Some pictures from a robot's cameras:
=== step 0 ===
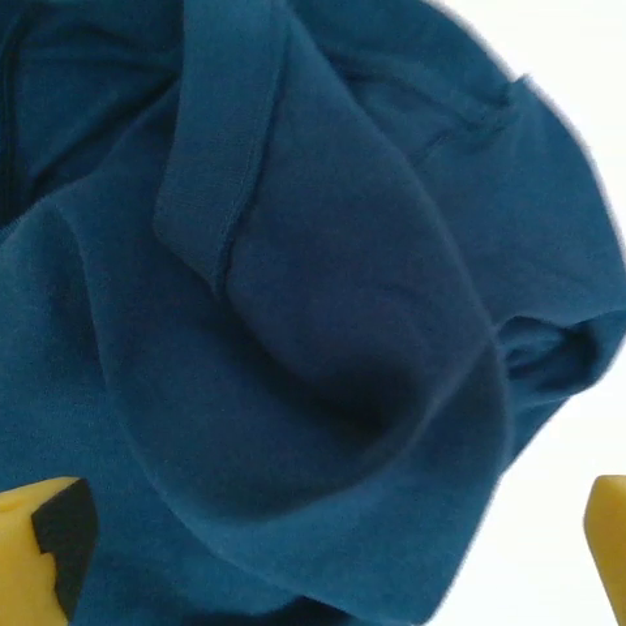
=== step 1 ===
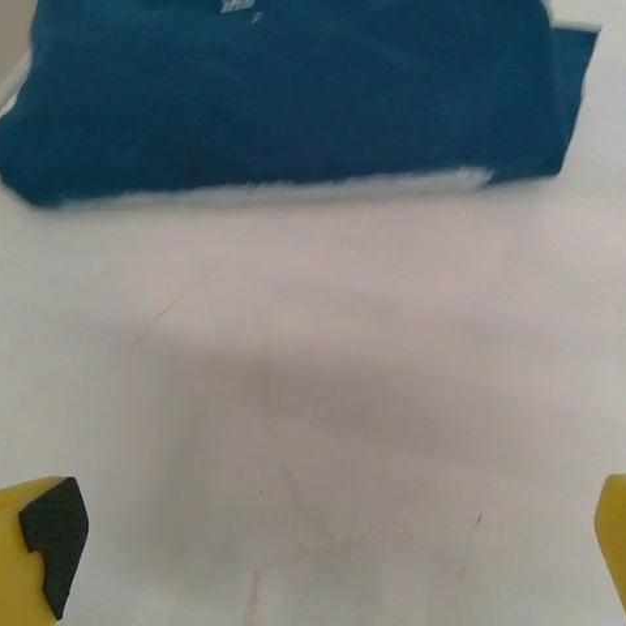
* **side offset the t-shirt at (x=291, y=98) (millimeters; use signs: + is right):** -19
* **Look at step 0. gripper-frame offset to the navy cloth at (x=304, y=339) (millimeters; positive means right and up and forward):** (-8, 13, 39)
